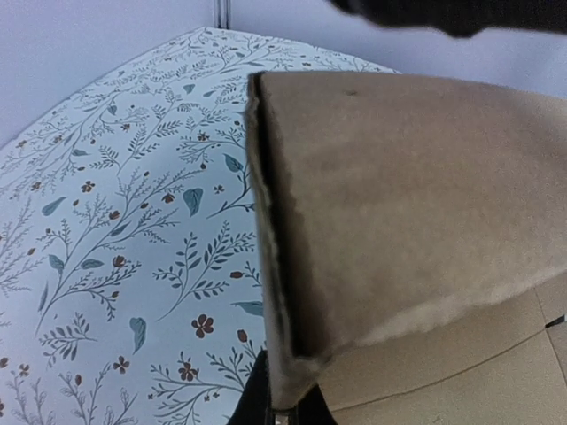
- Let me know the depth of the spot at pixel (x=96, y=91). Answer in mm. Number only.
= 414
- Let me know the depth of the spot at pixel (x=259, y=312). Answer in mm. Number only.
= 211
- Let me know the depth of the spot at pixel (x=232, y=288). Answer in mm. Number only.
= 222
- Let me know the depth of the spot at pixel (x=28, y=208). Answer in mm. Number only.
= 254
